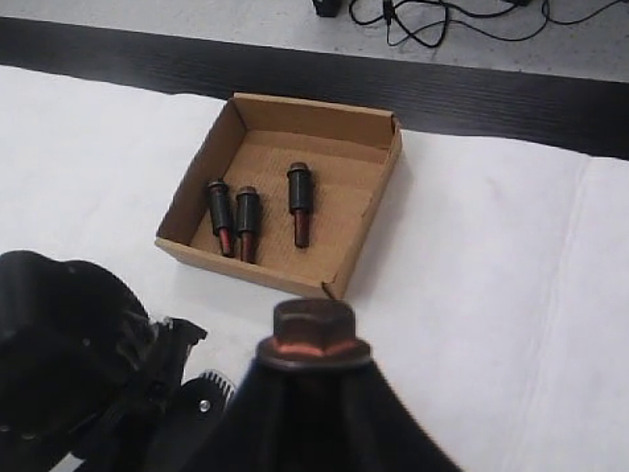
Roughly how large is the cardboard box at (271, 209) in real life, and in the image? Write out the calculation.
Actual size ~ 15.9 cm
Edges: (244, 280), (314, 102)
Size in pixels = sqrt((314 - 244)**2 + (280 - 102)**2) = 191 px
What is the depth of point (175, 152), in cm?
61.1
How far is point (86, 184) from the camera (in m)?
0.62
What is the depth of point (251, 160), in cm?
57.8
